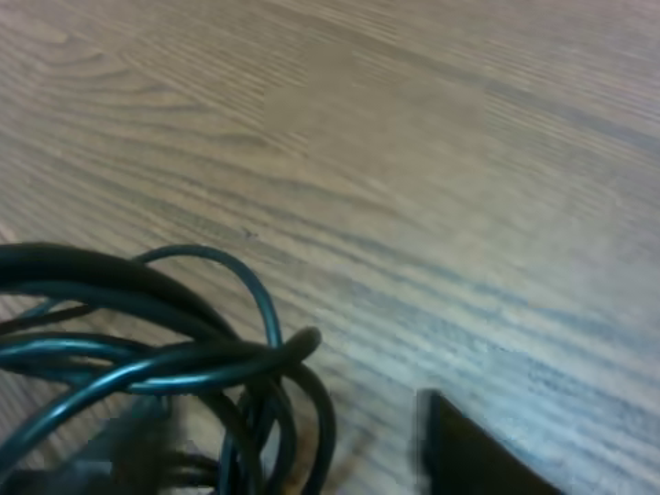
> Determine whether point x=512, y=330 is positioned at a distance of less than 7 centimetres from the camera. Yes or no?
No.
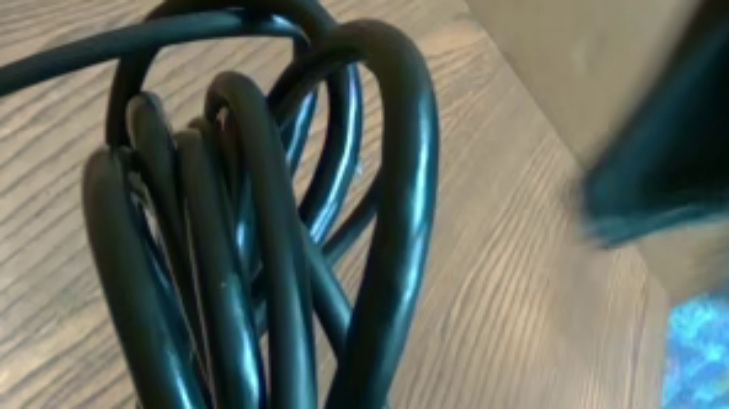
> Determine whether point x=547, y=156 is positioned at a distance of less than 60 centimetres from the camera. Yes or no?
No.
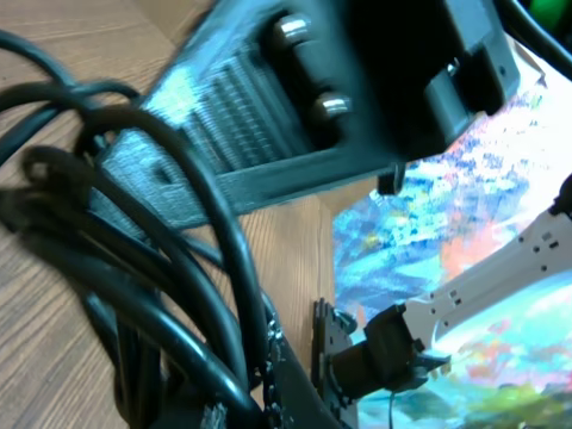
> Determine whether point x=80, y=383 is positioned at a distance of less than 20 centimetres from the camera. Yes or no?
No.
